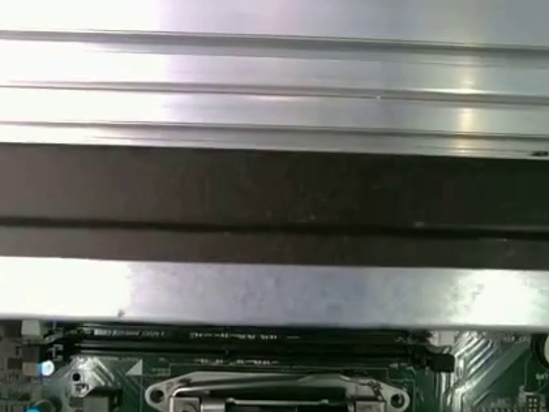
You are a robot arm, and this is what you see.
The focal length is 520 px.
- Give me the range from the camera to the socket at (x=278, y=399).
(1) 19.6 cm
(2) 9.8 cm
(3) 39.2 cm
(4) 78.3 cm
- 1
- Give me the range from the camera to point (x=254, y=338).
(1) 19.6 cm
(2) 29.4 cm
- 1
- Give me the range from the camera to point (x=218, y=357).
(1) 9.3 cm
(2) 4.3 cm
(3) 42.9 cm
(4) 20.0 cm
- 4
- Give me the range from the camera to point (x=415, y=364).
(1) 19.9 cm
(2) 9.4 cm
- 1
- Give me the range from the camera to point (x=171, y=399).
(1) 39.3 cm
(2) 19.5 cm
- 2
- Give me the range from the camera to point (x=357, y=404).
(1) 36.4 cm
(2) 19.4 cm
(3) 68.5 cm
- 2
